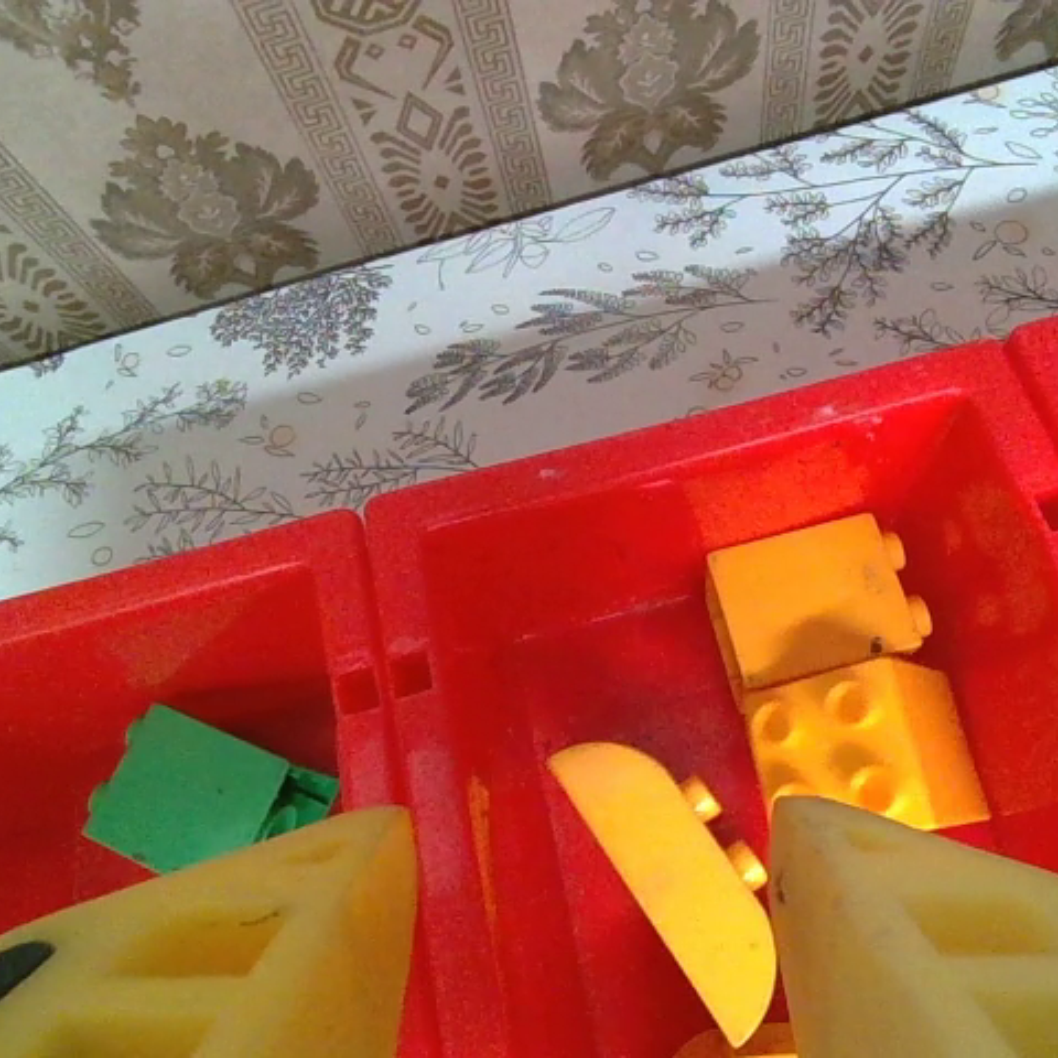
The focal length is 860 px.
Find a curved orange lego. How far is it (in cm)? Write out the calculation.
Position in the image: (668, 882)
Endpoints: (603, 744), (771, 997)
Span in the image = √((771 - 603)² + (997 - 744)²) = 304 px
True span ≈ 5.6 cm
Depth = focal length · true span / span in the image = 860 · 5.6 / 304 = 15.8 cm
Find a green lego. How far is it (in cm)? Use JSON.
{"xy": [190, 787], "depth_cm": 18.7}
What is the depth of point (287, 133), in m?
0.247
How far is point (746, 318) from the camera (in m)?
0.252
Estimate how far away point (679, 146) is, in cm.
28.8
